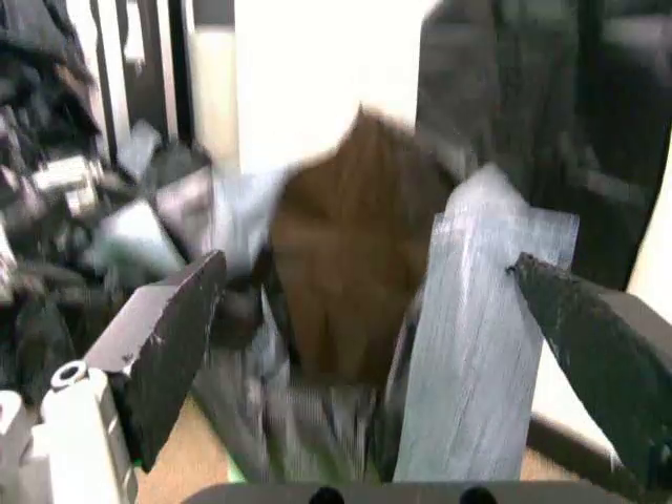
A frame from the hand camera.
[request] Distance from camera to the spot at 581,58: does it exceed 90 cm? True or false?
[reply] false
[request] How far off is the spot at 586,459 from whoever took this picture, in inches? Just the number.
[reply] 19.4
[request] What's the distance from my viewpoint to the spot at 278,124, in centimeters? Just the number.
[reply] 72.6
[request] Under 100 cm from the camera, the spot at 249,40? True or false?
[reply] true
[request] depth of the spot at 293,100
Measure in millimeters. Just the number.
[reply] 690
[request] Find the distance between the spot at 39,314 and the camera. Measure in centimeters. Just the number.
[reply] 50.6
